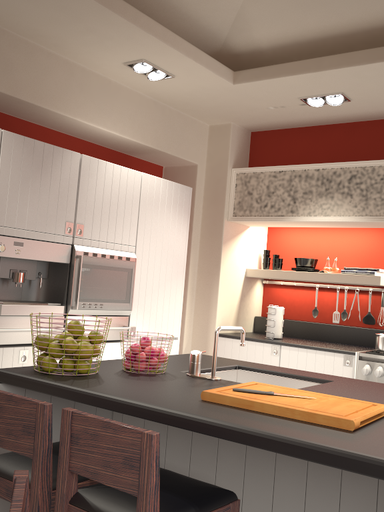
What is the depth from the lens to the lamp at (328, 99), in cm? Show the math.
Edge pixels: (306, 104), (348, 98)
Physical size across the line of sight ≈ 34.0 cm
Size in pixels = sqrt((348 - 306)^2 + (104 - 98)^2) = 42 px
Focal length ≈ 590 px
Depth = focal length * physical size / size in pixels = 590 * 34.0 / 42 = 477.6 cm
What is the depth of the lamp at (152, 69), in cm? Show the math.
Edge pixels: (126, 62), (173, 76)
Physical size across the line of sight ≈ 36.5 cm
Size in pixels = sqrt((173 - 126)^2 + (76 - 62)^2) = 49 px
Depth = focal length * physical size / size in pixels = 590 * 36.5 / 49 = 439.5 cm
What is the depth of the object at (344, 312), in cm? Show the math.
Edge pixels: (344, 288), (344, 321)
Physical size across the line of sight ≈ 30.7 cm
Size in pixels = 321 - 288 = 33 px
Depth = focal length * physical size / size in pixels = 590 * 30.7 / 33 = 548.9 cm
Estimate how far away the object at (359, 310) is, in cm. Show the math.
Edge pixels: (357, 288), (360, 321)
Physical size across the line of sight ≈ 31.5 cm
Size in pixels = sqrt((360 - 357)^2 + (321 - 288)^2) = 33 px
Depth = focal length * physical size / size in pixels = 590 * 31.5 / 33 = 563.2 cm
